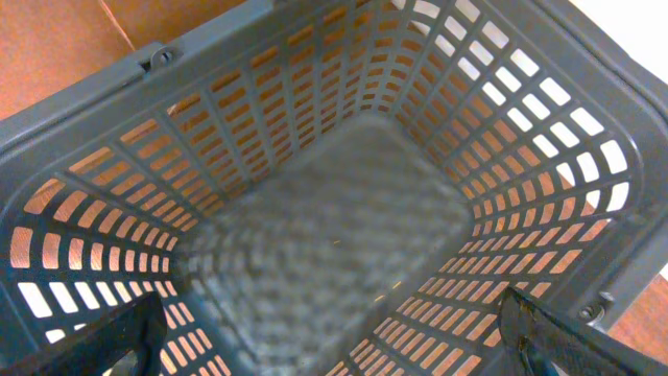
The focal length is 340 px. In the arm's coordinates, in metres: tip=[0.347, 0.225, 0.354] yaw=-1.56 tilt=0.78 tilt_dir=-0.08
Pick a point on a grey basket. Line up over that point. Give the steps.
Grey basket: pixel (339, 165)
Going straight down, the gripper lands at: (307, 304)
Offset right in the image ≈ 0.038 m
Offset up in the image ≈ 0.182 m
Image right, in the arm's axes = (cos(yaw), sin(yaw)) = (cos(-1.56), sin(-1.56)) = (0.011, -1.000)
Image up, in the arm's axes = (-sin(yaw), cos(yaw)) = (1.000, 0.011)
Move = offset right · image right + offset up · image up = 0.038 · (0.011, -1.000) + 0.182 · (1.000, 0.011) = (0.182, -0.036) m
New position = tip + move = (0.347, 0.225) + (0.182, -0.036) = (0.529, 0.189) m
Distance to move = √(0.182² + (-0.036)²) = 0.186 m
Already lined up (within 0.02 m)? 0.186 ≥ 0.02, so no
